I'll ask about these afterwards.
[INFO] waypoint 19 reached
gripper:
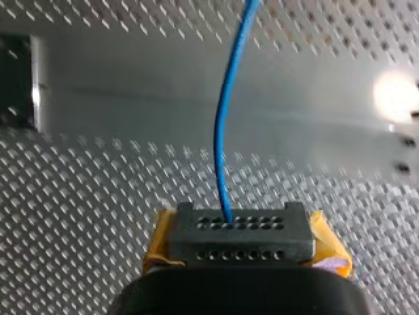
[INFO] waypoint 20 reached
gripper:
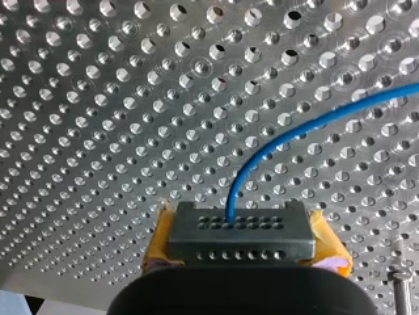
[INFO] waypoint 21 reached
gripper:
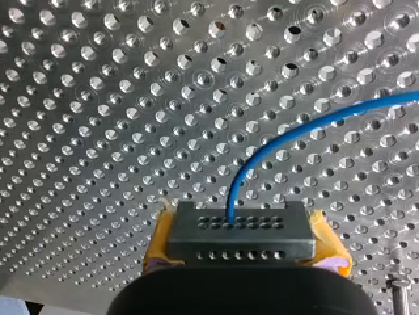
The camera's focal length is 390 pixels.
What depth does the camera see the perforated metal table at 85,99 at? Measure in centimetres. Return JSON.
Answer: {"estimate_cm": 26.7}
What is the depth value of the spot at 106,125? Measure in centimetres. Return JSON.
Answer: {"estimate_cm": 27.6}
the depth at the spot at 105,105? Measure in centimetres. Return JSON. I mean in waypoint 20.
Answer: {"estimate_cm": 26.6}
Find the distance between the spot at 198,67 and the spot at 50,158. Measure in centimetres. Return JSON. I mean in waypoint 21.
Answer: {"estimate_cm": 15.3}
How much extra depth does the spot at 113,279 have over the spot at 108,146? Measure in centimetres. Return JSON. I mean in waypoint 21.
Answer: {"estimate_cm": 12.2}
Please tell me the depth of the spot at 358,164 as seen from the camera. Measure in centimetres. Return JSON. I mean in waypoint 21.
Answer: {"estimate_cm": 24.3}
